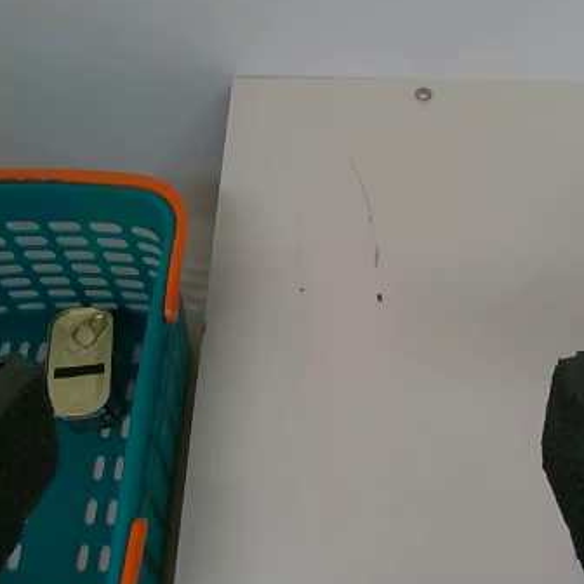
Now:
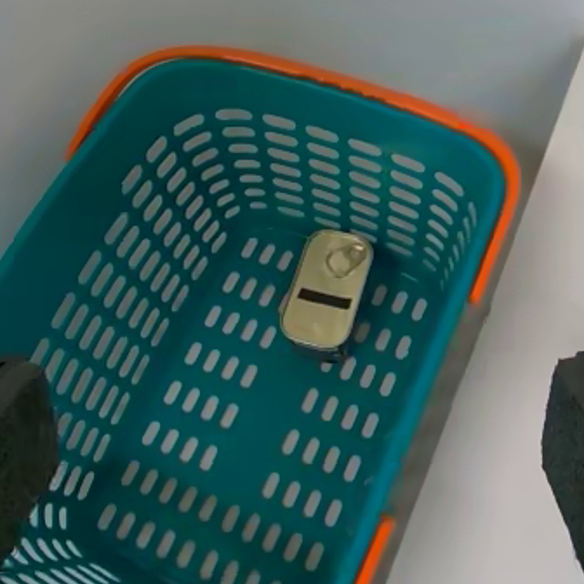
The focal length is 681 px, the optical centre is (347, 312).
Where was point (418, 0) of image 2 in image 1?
[83, 91]
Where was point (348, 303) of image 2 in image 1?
[102, 367]
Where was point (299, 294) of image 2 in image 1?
[55, 374]
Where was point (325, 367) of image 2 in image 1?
[105, 433]
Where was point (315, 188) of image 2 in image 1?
[42, 277]
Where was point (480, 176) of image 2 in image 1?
[159, 218]
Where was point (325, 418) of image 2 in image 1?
[118, 478]
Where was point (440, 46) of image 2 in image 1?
[120, 123]
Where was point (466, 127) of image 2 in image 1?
[135, 182]
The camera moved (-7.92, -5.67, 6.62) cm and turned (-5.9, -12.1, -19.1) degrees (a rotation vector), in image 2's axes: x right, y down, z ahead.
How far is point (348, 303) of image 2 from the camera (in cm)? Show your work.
In image 1: (102, 367)
Lens distortion: small
Corrected for the turn = (102, 367) rotated by (5.9, 12.1, 19.1) degrees = (259, 241)
Shift in x = 259 - 348 = -89 px
Pixels from centre = 259 - 347 = -88 px
Depth = (focal length * move right - pixels from centre * move ahead) / shift = (681 * (-7.92) - (-88) * 6.62) / (-89) = (-5393.52 - (-582.56)) / (-89) = -4810.96 / (-89) = 54.1 cm
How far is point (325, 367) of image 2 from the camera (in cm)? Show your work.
In image 1: (105, 433)
Lens distortion: small
Corrected for the turn = (105, 433) rotated by (5.9, 12.1, 19.1) degrees = (244, 301)
Shift in x = 244 - 325 = -81 px
Pixels from centre = 244 - 347 = -103 px
Depth = (focal length * move right - pixels from centre * move ahead) / shift = (681 * (-7.92) - (-103) * 6.62) / (-81) = (-5393.52 - (-681.86)) / (-81) = -4711.66 / (-81) = 58.2 cm
